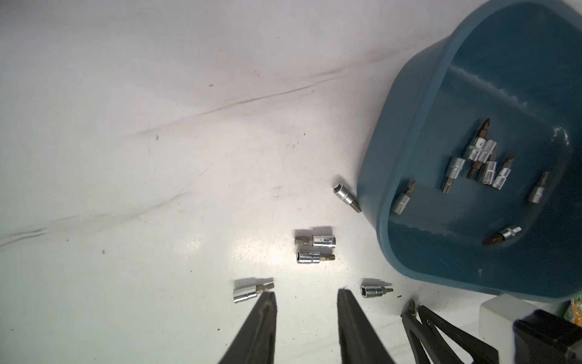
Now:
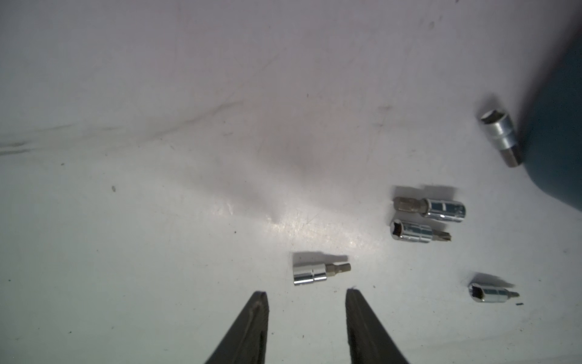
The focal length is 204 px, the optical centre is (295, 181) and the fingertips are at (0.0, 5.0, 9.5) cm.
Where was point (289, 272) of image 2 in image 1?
[231, 294]
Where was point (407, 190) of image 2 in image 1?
[302, 231]
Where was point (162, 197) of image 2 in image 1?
[138, 253]
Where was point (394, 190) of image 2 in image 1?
[294, 232]
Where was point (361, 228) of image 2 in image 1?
[277, 258]
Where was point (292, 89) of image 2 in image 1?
[220, 182]
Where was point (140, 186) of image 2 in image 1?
[122, 248]
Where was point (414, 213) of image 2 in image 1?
[307, 245]
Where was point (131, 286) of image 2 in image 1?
[114, 321]
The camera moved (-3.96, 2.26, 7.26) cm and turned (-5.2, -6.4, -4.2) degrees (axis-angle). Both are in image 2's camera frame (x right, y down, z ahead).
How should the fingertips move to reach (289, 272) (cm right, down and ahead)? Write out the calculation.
Match in image 1: (231, 294)
Lens distortion: small
With the camera's turn undone = (231, 294) rotated by (5.2, 6.4, 4.2) degrees = (251, 264)
Disparity in x = 251 - 289 = -38 px
Pixels from centre = 251 - 295 = -44 px
Depth = (focal length * move right - pixels from centre * move ahead) / disparity = (204 * (-3.96) - (-44) * 7.26) / (-38) = (-807.84 - (-319.44)) / (-38) = -488.4 / (-38) = 12.9 cm
Right of the camera ~ -0.4 cm
Down from the camera ~ 5.4 cm
Offset = (right, down, depth) - fingertips = (-0.4, 5.4, 12.9) - (0.0, 5.0, 9.5) = (-0.4, 0.4, 3.4) cm
Would the fingertips close on that exact spot? no
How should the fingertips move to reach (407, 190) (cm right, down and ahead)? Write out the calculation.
Match in image 1: (302, 231)
Lens distortion: small
With the camera's turn undone = (302, 231) rotated by (5.2, 6.4, 4.2) degrees = (322, 213)
Disparity in x = 322 - 407 = -85 px
Pixels from centre = 322 - 295 = 27 px
Depth = (focal length * move right - pixels from centre * move ahead) / disparity = (204 * (-3.96) - 27 * 7.26) / (-85) = (-807.84 - 196.02) / (-85) = -1003.86 / (-85) = 11.8 cm
Right of the camera = (x - centre x) * depth / focal length = (407 - 295) * 11.8 / 204 = 6.5 cm
Down from the camera = (y - centre y) * depth / focal length = (190 - 181) * 11.8 / 204 = 0.5 cm
Offset = (right, down, depth) - fingertips = (6.5, 0.5, 11.8) - (0.0, 5.0, 9.5) = (6.5, -4.5, 2.3) cm
Would the fingertips close on that exact spot? no
